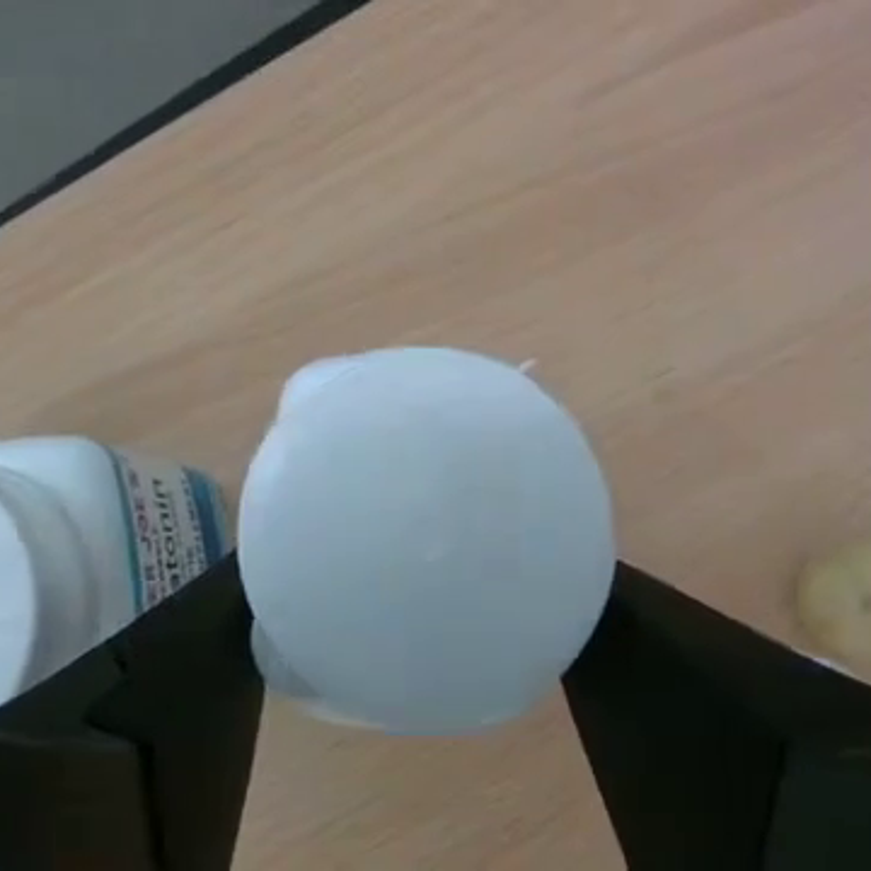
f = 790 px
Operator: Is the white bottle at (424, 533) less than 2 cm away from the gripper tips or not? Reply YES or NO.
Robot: NO.
